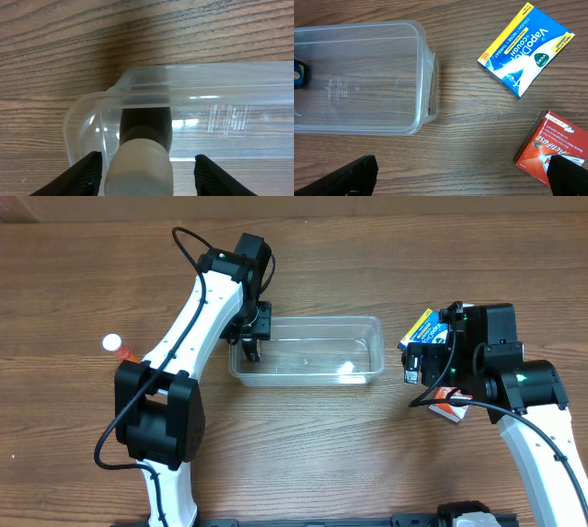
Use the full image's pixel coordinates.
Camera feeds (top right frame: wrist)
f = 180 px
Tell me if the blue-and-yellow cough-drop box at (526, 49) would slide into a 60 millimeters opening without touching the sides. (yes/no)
no
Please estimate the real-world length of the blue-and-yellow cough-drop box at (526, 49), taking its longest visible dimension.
112 millimeters
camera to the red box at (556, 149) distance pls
231 millimeters
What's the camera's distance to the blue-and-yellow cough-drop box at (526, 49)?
249 millimeters
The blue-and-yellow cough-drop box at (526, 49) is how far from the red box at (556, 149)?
139 millimeters
